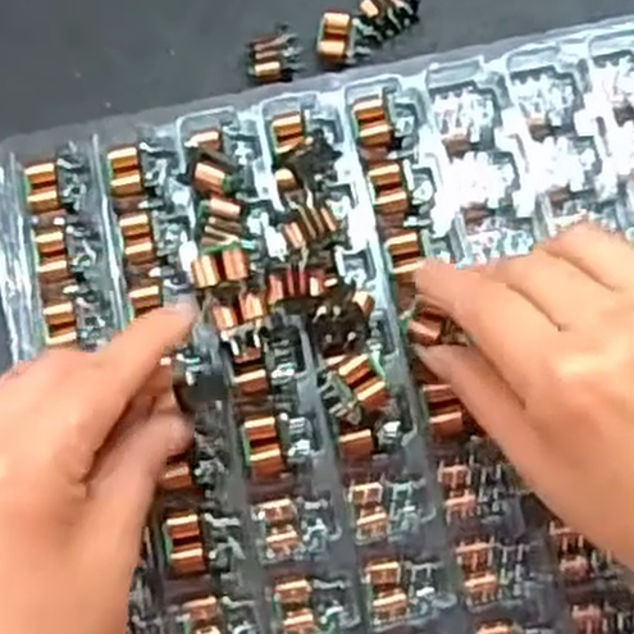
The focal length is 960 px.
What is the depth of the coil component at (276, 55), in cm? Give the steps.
Edge pixels: (279, 25), (279, 83)
Actual span ≈ 2.4 cm
Apparent span = 83 - 25 = 58 px
Depth = focal length × actual span / apparent span = 960 × 2.4 / 58 = 39.7 cm
